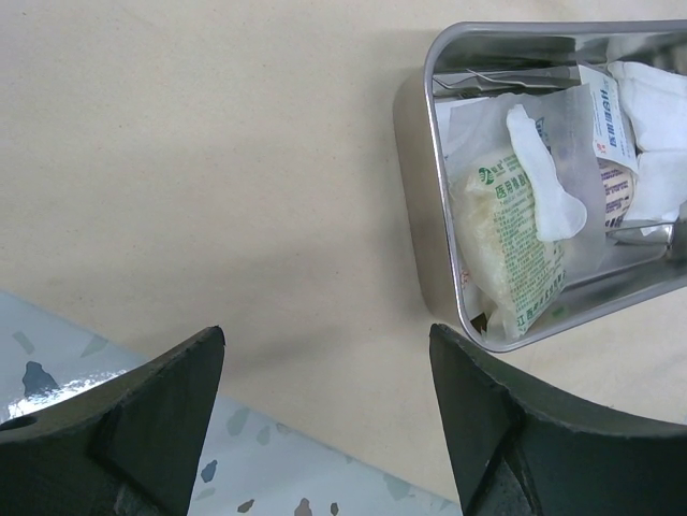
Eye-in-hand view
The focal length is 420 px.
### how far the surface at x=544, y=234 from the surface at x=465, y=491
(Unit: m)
0.143 metres

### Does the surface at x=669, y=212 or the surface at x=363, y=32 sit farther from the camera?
The surface at x=669, y=212

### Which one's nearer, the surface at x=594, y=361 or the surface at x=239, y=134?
The surface at x=239, y=134

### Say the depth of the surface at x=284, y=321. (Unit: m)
0.211 metres

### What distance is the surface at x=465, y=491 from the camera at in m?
0.107 metres

